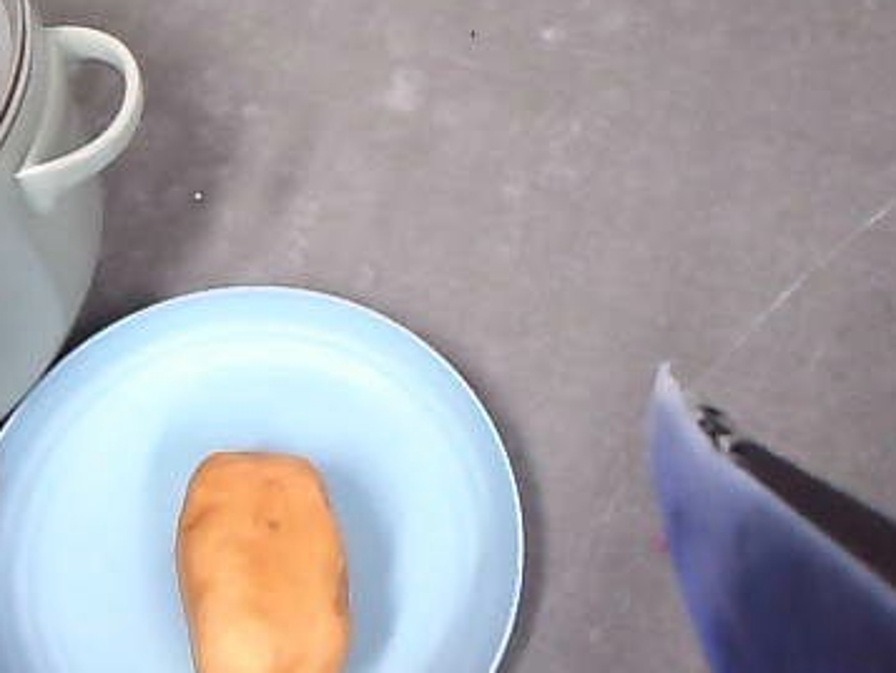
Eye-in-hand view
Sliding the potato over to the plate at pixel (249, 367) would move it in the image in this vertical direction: up.
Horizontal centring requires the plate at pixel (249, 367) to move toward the right.
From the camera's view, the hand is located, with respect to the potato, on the right.
